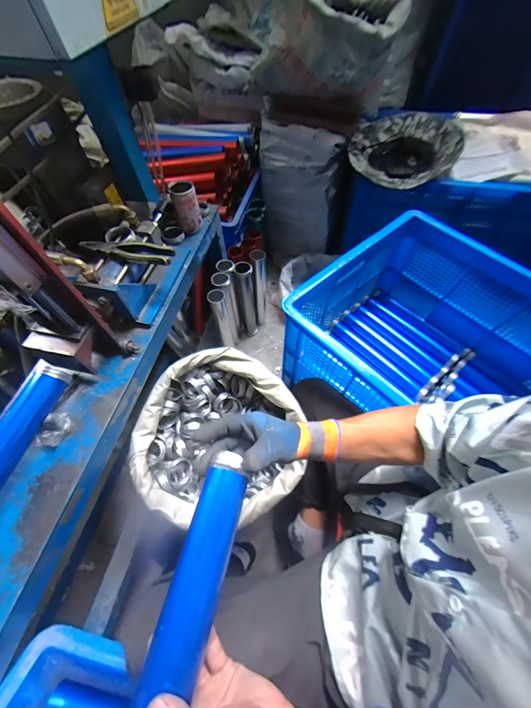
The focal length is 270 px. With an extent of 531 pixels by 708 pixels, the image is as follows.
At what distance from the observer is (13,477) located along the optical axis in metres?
0.435

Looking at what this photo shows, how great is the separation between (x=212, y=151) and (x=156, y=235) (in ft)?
1.496

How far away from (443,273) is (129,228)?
827 mm

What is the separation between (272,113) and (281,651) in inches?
53.69

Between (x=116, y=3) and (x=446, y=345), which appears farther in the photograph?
(x=446, y=345)

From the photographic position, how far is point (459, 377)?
2.677 ft

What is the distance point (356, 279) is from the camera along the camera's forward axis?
32.41 inches

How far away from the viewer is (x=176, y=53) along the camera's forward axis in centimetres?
111.1

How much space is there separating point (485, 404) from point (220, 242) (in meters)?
0.791

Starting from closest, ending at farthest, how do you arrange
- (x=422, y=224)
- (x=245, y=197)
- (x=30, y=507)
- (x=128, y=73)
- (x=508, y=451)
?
(x=508, y=451) → (x=30, y=507) → (x=128, y=73) → (x=422, y=224) → (x=245, y=197)

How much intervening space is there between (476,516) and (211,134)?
4.008 feet

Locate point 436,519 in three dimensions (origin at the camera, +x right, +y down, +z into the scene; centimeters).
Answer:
(21.7, 21.0, 34.7)

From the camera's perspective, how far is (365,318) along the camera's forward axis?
934mm

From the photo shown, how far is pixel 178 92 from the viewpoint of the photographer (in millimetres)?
1141

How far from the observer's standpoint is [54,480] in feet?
1.432

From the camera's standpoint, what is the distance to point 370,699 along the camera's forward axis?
1.047 feet

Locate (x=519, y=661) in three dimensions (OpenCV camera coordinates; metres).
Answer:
(0.169, 0.206, 0.182)

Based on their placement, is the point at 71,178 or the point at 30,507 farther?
the point at 71,178

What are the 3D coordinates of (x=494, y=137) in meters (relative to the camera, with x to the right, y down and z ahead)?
(0.626, -0.592, 0.746)

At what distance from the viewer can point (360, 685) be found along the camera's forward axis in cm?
33.8

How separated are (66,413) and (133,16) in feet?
2.213

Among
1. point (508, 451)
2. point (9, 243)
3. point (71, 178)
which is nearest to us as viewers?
point (508, 451)

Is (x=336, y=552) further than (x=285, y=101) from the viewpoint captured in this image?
No
